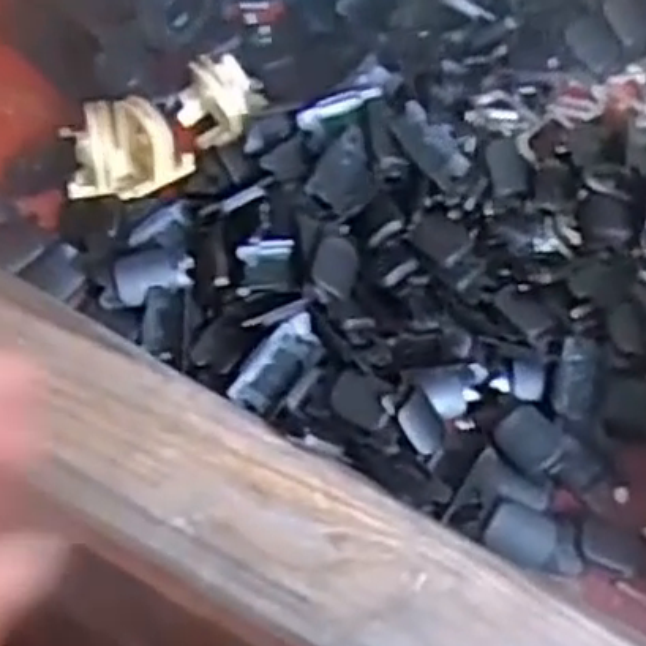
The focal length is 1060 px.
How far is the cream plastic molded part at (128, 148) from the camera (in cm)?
29.5
